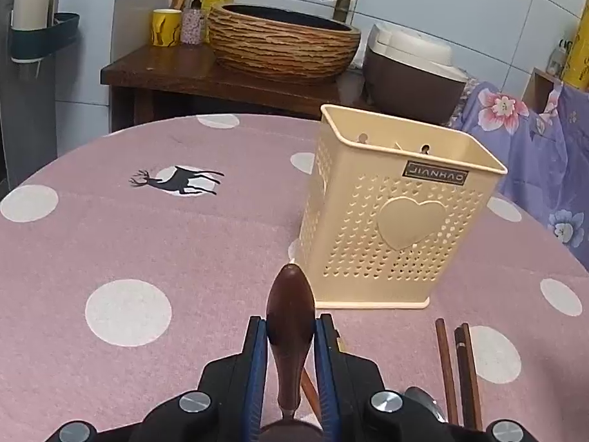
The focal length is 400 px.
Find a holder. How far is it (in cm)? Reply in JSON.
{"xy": [394, 220], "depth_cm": 28.5}
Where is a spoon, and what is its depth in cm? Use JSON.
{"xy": [290, 310], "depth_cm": 11.6}
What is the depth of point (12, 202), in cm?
35.5
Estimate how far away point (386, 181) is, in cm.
26.2
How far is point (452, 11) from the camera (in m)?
1.079
